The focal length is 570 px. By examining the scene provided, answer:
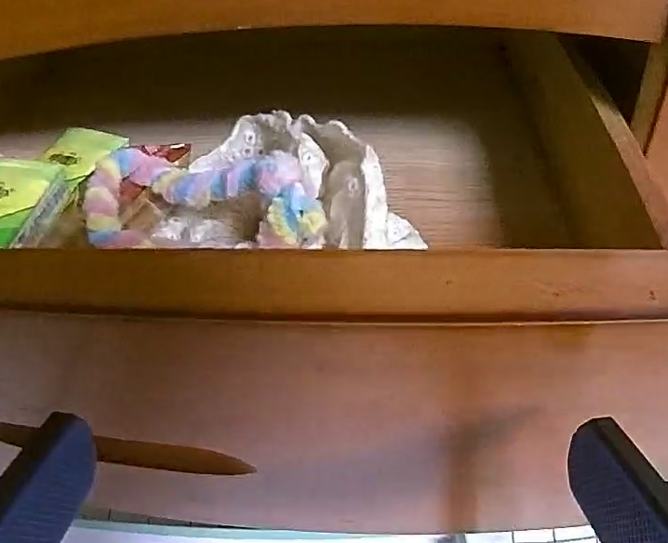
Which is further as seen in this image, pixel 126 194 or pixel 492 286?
pixel 126 194

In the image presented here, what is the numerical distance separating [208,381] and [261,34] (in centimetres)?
31.8

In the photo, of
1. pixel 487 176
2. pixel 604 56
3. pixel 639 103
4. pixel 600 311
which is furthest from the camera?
pixel 487 176

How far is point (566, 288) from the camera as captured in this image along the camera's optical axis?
3.64 inches

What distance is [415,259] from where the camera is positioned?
0.097 metres

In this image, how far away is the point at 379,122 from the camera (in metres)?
0.303

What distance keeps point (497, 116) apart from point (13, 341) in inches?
10.82

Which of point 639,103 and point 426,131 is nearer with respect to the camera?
point 639,103

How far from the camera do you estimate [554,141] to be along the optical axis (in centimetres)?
26.0

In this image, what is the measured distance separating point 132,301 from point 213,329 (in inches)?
0.60

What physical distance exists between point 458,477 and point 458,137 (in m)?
0.202

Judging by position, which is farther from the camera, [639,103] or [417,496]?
[639,103]

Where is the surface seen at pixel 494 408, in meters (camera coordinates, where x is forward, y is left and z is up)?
(0.111, -0.033, -0.028)

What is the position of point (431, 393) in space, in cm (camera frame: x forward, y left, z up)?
(10.7, -1.9, -2.4)

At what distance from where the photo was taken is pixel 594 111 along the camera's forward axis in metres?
0.205

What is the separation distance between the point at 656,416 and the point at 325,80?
0.899 feet

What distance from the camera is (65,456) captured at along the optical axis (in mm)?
93

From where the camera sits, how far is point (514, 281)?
0.094m

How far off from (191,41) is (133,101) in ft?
0.243

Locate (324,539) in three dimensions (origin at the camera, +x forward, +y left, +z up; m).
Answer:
(0.322, 0.005, -0.164)

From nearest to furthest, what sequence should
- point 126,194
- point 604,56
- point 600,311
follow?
point 600,311, point 126,194, point 604,56

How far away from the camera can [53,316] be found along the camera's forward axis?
3.77 inches

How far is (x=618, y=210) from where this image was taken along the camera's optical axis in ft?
0.621
